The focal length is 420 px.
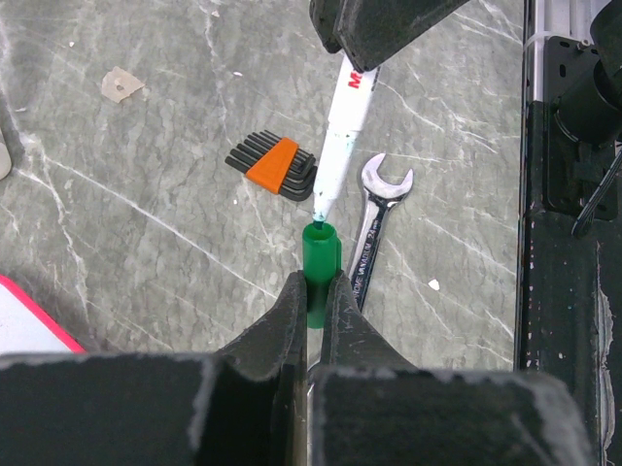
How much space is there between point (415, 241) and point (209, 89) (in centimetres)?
23.3

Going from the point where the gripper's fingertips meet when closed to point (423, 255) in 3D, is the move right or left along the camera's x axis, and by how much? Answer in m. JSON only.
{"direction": "right", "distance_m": 0.091}

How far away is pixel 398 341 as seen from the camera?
13.07 inches

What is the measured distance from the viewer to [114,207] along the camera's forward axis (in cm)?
35.6

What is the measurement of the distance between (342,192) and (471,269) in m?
0.130

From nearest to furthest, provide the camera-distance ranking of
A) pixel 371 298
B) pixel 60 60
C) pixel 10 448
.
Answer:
1. pixel 10 448
2. pixel 371 298
3. pixel 60 60

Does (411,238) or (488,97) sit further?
(488,97)

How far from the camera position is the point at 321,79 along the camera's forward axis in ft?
1.326

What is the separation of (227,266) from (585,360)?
0.306 meters

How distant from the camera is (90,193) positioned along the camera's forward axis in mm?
358

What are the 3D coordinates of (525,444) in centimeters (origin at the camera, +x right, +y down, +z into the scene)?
(1.5, 1.5, 2.9)

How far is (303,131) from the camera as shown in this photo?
38.5cm

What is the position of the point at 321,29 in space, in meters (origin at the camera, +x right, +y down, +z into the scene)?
(0.003, -0.050, 0.103)

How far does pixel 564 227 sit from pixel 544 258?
3.7 cm

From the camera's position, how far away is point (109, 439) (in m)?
0.031

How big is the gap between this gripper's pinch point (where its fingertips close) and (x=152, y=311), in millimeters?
226

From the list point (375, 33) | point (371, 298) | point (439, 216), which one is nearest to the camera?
point (375, 33)

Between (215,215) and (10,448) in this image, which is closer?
(10,448)

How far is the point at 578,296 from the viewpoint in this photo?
34.6 centimetres

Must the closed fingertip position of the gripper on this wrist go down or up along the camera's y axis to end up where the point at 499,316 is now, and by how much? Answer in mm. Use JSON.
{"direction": "down", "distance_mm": 52}

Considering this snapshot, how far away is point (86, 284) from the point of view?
0.335 m

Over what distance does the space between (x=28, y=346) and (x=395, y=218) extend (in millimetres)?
282

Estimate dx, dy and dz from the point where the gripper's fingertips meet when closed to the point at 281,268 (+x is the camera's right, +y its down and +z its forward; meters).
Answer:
(-0.029, 0.011, 0.197)

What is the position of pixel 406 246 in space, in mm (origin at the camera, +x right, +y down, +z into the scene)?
(83, 11, 356)

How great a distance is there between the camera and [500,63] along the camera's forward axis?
1.383 ft

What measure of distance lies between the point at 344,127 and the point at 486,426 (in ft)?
0.298

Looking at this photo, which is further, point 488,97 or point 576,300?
point 488,97
